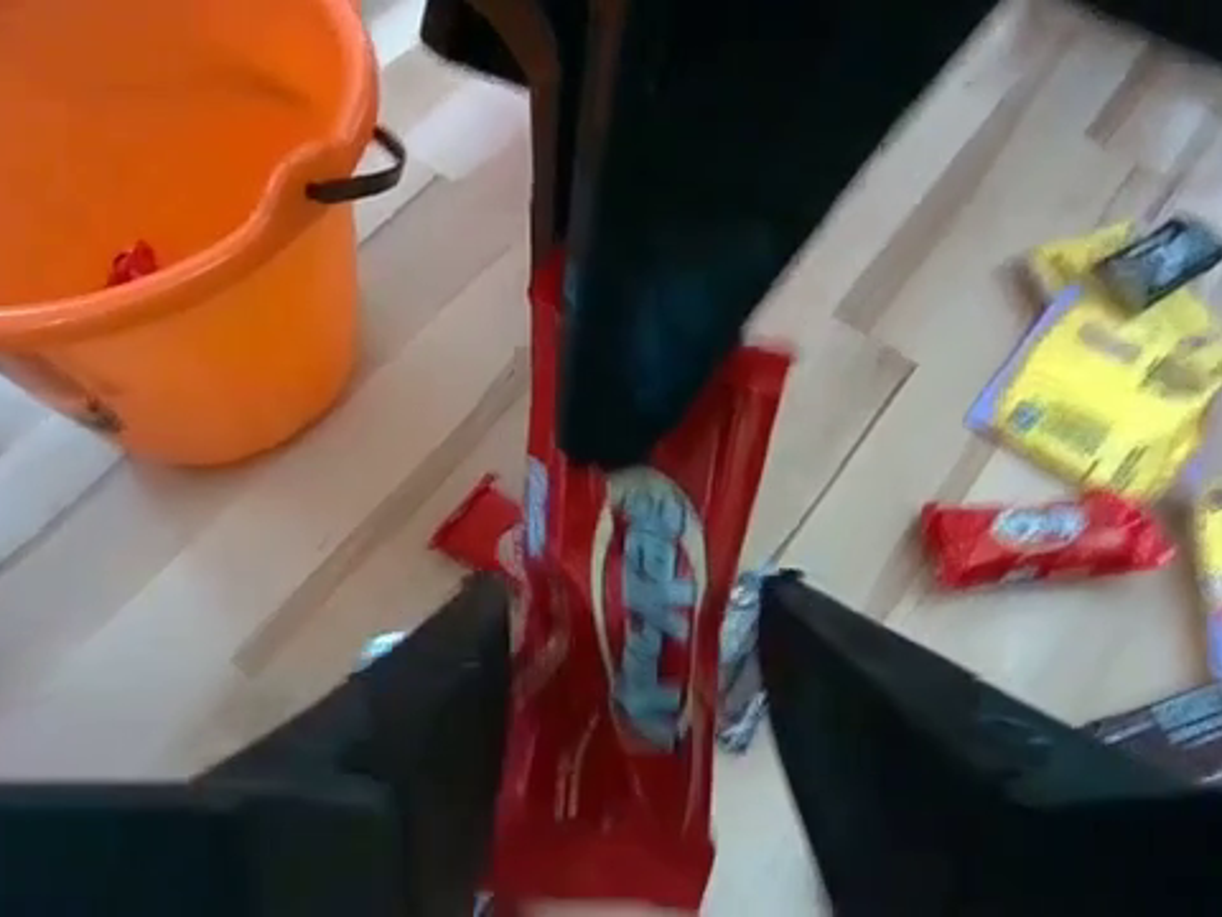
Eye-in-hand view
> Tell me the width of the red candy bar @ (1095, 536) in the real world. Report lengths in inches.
1.0 in.
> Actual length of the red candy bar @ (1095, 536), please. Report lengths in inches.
3.5 in.
